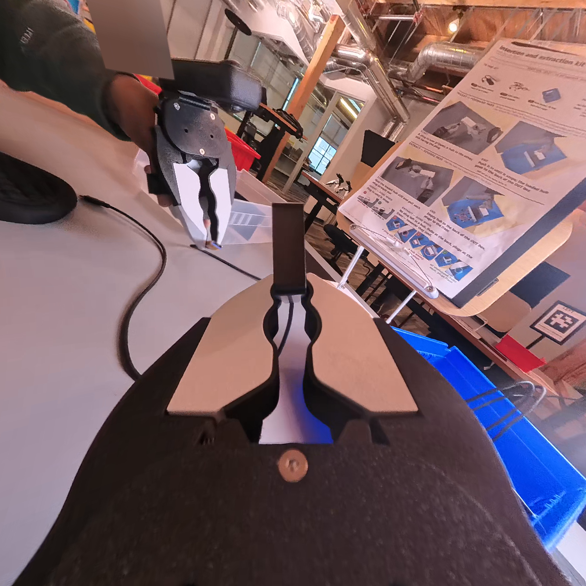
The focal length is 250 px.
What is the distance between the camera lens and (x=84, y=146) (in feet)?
1.621

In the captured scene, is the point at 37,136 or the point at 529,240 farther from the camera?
the point at 37,136

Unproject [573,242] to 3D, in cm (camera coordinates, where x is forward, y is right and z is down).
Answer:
(406.2, 464.1, -82.9)

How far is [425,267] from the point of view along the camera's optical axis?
1.443 feet

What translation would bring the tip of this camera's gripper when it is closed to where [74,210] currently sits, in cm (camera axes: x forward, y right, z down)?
(18.4, -29.1, -10.1)

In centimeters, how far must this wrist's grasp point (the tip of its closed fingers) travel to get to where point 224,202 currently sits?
20.3

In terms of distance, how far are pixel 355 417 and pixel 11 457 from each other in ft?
0.653

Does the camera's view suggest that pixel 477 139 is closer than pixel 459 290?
No

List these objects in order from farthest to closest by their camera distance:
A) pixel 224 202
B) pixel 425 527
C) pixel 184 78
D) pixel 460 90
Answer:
pixel 460 90 > pixel 224 202 > pixel 184 78 > pixel 425 527

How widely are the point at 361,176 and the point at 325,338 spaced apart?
243.2 centimetres

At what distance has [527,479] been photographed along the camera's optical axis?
12.73 inches

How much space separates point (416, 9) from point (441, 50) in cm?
57.1

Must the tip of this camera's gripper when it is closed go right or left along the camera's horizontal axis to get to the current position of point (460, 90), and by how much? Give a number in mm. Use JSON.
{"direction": "right", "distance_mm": 330}

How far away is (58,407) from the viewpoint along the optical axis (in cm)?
16.6

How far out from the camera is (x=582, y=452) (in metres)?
1.275

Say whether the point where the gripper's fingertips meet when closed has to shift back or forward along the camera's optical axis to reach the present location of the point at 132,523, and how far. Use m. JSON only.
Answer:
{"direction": "back", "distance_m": 0.102}

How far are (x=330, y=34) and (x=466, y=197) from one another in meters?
4.736

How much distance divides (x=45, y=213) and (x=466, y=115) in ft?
2.247

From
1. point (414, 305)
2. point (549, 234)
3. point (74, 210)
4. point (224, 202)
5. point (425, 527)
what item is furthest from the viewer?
point (414, 305)

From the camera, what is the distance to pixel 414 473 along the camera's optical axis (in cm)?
4.8

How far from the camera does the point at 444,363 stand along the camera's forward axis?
1.411 ft

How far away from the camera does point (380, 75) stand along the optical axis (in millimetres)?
3754

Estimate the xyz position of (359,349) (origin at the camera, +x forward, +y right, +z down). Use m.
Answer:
(0.082, 0.022, 0.019)

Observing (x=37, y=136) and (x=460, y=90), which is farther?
(x=460, y=90)

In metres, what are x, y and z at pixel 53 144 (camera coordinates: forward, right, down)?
(0.433, -0.422, -0.262)

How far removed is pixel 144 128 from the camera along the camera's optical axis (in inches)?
10.11

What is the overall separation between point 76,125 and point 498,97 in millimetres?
867
